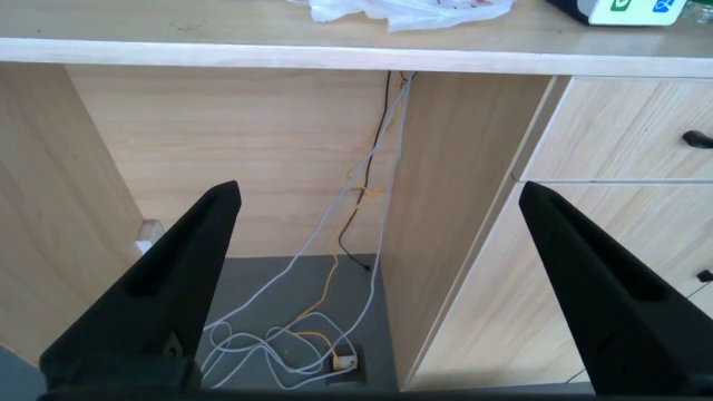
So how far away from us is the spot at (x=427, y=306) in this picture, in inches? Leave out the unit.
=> 29.7
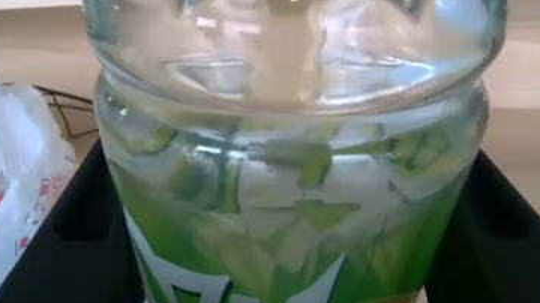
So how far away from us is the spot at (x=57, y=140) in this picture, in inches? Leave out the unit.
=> 17.5
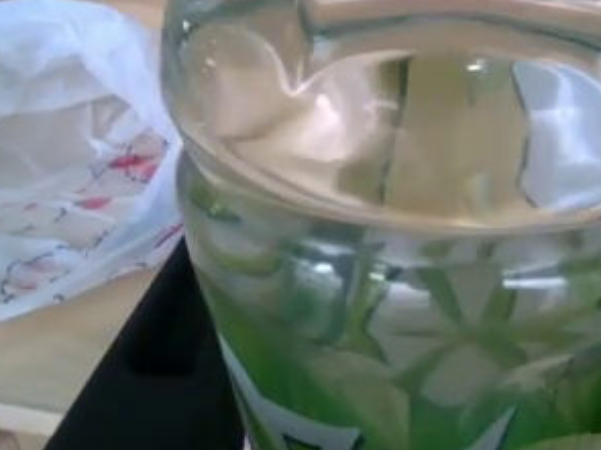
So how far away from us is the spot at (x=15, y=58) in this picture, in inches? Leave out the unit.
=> 24.7
